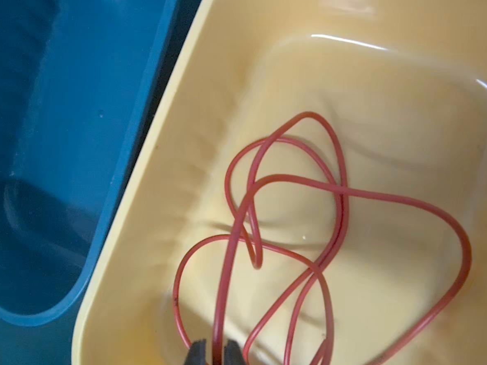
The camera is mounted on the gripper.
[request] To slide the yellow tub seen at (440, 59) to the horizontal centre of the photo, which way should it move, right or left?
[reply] left
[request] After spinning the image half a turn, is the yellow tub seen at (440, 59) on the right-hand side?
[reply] no
